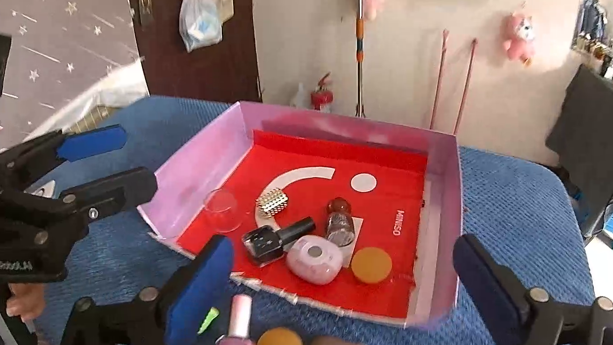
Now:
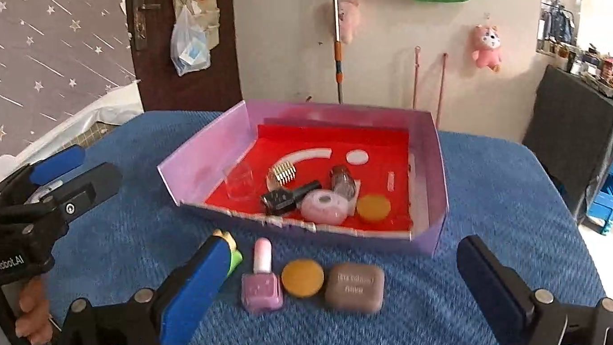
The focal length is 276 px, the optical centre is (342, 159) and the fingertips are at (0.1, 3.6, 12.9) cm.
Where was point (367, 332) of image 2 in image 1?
out of view
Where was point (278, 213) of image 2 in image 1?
[261, 265]
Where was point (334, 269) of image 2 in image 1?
[315, 344]
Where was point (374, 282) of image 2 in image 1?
out of view
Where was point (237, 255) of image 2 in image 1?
[212, 312]
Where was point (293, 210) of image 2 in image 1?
[279, 256]
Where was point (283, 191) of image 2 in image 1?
[269, 233]
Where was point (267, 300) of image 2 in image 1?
out of view
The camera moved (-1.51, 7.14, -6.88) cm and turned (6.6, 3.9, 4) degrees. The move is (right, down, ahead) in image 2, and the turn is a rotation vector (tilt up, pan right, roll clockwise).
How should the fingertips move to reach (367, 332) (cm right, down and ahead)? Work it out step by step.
In image 1: out of view, so can't triangulate
Depth ≈ 19.1 cm
Right of the camera ≈ 2.0 cm
Down from the camera ≈ 14.1 cm
From the fingertips = (right, down, depth) - fingertips = (2.0, 14.1, 19.1) - (0.1, 3.6, 12.9) = (1.9, 10.5, 6.2) cm
Would closing now pinch that exact spot? no
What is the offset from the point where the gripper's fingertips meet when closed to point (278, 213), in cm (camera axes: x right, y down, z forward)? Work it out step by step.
In image 1: (261, 265)
Lens distortion: small
With the camera's turn undone = (261, 265) rotated by (-6.6, -3.9, -4) degrees = (244, 313)
Shift in y = 313 - 213 = 100 px
Pixels from centre = 313 - 159 = 154 px
Depth = (focal length * move down - pixels from centre * move ahead) / shift = (276 * 7.14 - 154 * (-6.88)) / 100 = (1970.64 - (-1059.52)) / 100 = 3030.16 / 100 = 30.3 cm
Right of the camera ≈ -7.2 cm
Down from the camera ≈ 6.2 cm
From the fingertips = (right, down, depth) - fingertips = (-7.2, 6.2, 30.3) - (0.1, 3.6, 12.9) = (-7.3, 2.6, 17.4) cm
Would closing now pinch that exact spot? no
